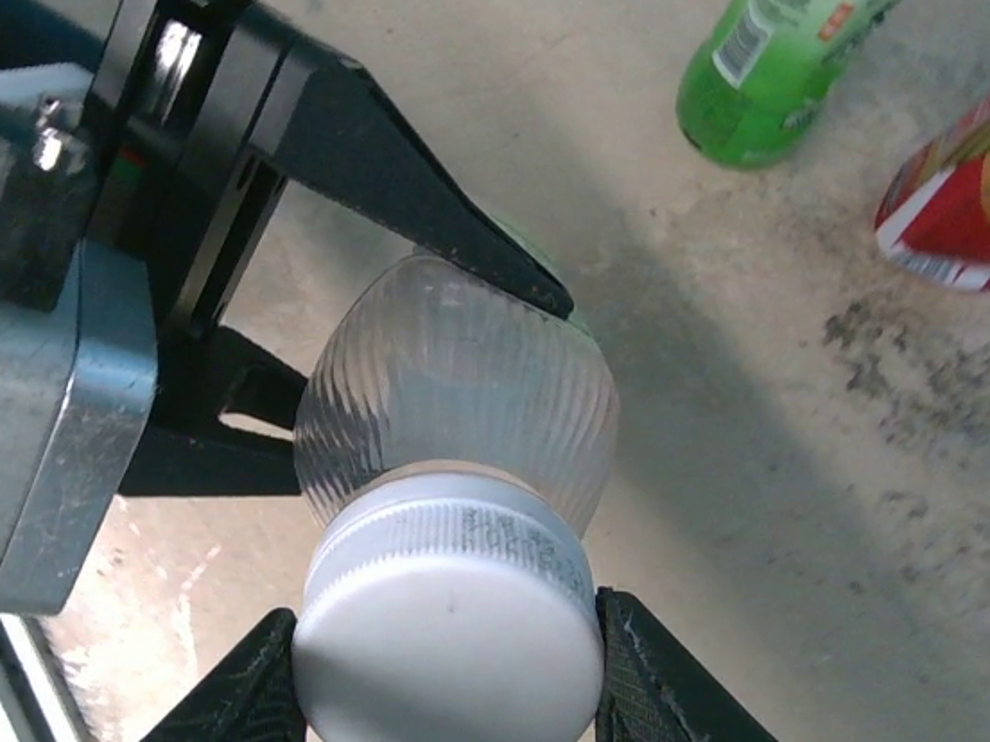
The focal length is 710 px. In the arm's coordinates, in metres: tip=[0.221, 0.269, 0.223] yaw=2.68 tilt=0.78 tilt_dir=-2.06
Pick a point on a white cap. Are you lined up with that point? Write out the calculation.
White cap: at (445, 662)
Where the gripper would land, going straight down: (441, 619)
Error right in the image ≈ -0.001 m
Error up in the image ≈ -0.002 m
Image right, in the arm's axes = (cos(yaw), sin(yaw)) = (cos(2.68), sin(2.68)) = (-0.895, 0.445)
Image up, in the arm's axes = (-sin(yaw), cos(yaw)) = (-0.445, -0.895)
Move = error right * image right + error up * image up = -0.001 * (-0.895, 0.445) + (-0.002) * (-0.445, -0.895) = (0.002, 0.001) m
Target = tip + move = (0.221, 0.269) + (0.002, 0.001) = (0.223, 0.270) m
Distance to move = sqrt(0.002^2 + 0.001^2) = 0.002 m
Lined up (within 0.02 m)? 0.002 < 0.02, so yes
